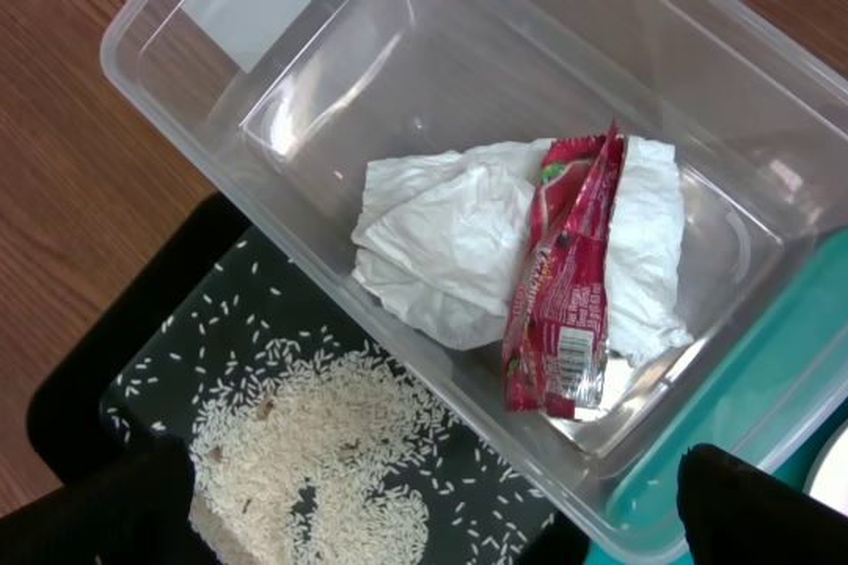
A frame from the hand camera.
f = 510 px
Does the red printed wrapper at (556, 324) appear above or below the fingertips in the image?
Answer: Above.
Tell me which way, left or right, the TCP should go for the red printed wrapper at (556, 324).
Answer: Right.
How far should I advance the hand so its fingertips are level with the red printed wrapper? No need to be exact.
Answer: About 137mm.
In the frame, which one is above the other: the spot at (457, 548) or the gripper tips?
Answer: The gripper tips.
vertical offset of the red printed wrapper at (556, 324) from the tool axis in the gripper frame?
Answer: Down: 50mm.
